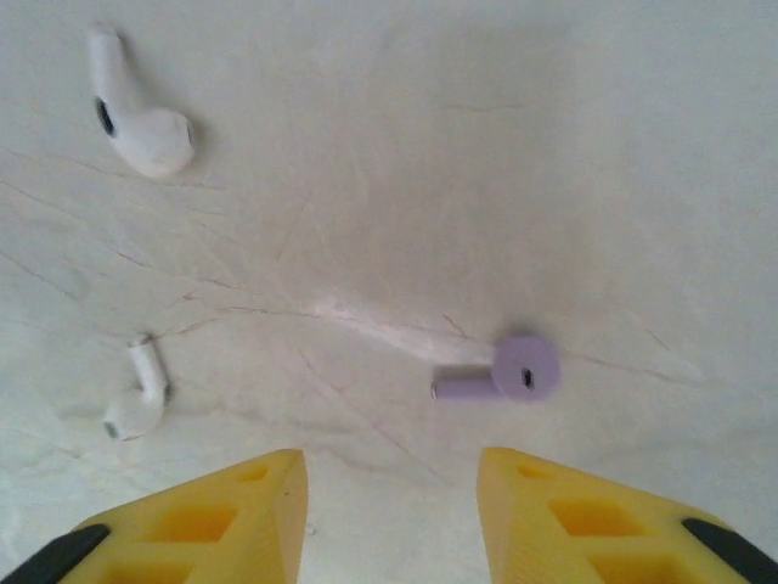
Which side of the white earbud at <152, 139> would you tap to send it toward the middle of the picture, right or left?
[A] left [B] right
A
If the white earbud at <152, 139> were pushed to the left in the image, would it end up nearer the photo's centre?
[A] yes [B] no
B
Suppose the purple earbud at <525, 370> and a cup placed at the exact middle of the image trade positions. Which way does the cup travel, right or left?
[A] left [B] right
B
Compared with the spot now at the image centre, does the purple earbud at <525, 370> slip out of the picture earlier or later when the camera turns right?
[A] earlier [B] later
B
